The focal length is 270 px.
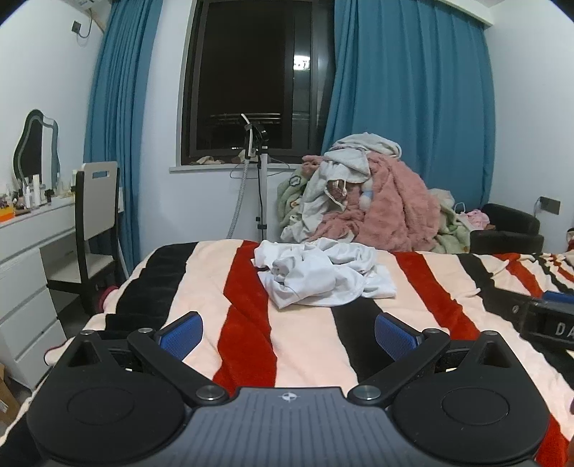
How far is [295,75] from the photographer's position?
5.264 feet

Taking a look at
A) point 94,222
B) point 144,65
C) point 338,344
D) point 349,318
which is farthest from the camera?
point 144,65

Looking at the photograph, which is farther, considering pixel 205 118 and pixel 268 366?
pixel 205 118

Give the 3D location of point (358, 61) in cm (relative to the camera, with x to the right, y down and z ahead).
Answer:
(44.7, -125.8, 140.2)

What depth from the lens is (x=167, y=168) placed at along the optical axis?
1640 millimetres

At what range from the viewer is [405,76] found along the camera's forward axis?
144.6cm

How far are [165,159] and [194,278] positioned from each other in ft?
4.857

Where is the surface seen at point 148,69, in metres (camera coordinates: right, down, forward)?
(-1.008, -1.292, 1.365)

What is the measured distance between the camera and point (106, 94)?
4.238ft

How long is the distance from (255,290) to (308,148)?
4.985 ft

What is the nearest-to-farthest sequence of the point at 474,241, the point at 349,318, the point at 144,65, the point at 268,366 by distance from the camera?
the point at 268,366, the point at 349,318, the point at 474,241, the point at 144,65

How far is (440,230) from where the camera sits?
4.268 feet

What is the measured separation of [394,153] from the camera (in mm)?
1303

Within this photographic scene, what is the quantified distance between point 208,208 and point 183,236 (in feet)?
0.899

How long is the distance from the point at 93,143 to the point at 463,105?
2.739 metres

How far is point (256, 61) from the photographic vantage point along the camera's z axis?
155.0 cm

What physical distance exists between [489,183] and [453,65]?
100.5cm

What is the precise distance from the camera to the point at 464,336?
0.376 m

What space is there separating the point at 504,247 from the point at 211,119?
6.634ft

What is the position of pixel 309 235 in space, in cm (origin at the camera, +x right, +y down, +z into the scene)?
(9.1, -7.7, 129.8)

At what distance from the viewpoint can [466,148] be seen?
1624 mm

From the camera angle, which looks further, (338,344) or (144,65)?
(144,65)

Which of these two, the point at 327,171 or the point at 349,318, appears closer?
the point at 349,318
